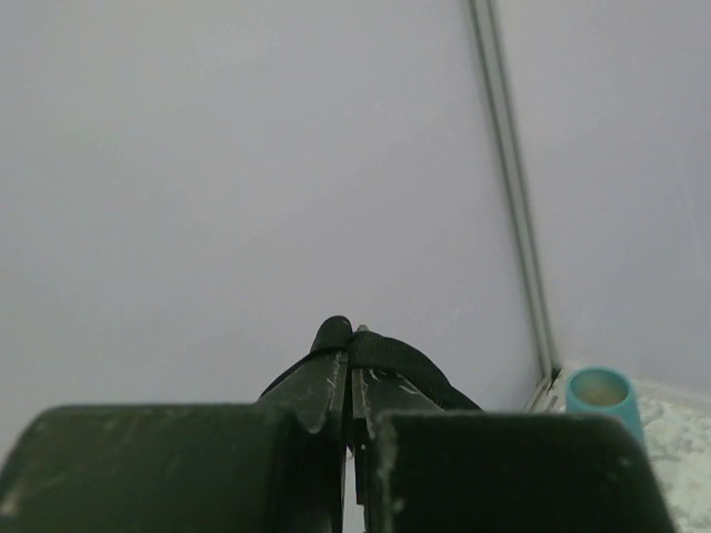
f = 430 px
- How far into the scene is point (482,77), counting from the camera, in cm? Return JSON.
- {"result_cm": 58.7}
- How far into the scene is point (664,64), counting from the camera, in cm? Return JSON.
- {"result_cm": 47.7}
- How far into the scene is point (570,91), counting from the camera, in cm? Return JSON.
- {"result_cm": 55.6}
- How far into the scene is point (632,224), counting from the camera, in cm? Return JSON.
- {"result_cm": 60.0}
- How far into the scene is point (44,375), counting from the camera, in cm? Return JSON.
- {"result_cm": 28.4}
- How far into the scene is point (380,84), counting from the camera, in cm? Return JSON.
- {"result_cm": 46.0}
